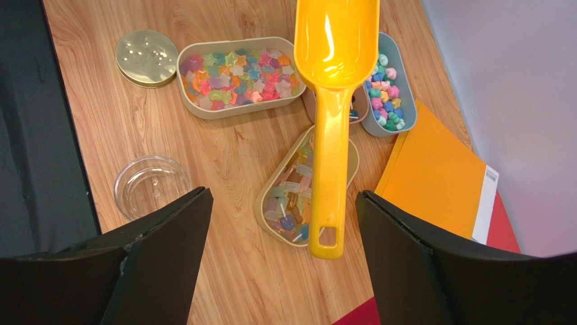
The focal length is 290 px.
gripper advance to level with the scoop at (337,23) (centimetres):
13
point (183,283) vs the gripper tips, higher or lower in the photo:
lower
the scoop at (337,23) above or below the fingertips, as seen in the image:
above
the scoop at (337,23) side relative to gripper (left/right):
right
